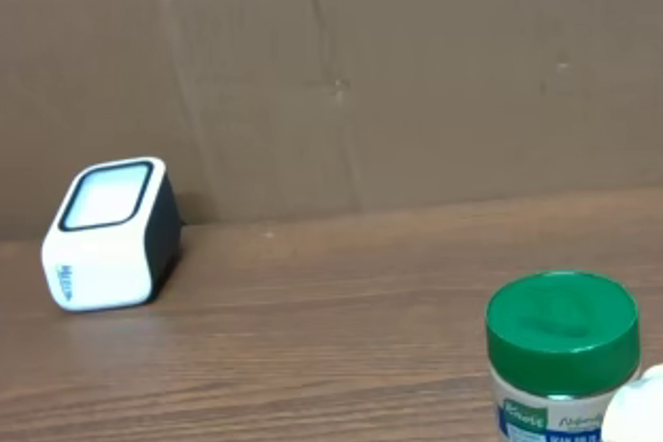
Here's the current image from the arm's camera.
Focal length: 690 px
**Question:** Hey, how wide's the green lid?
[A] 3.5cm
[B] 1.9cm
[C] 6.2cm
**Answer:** C

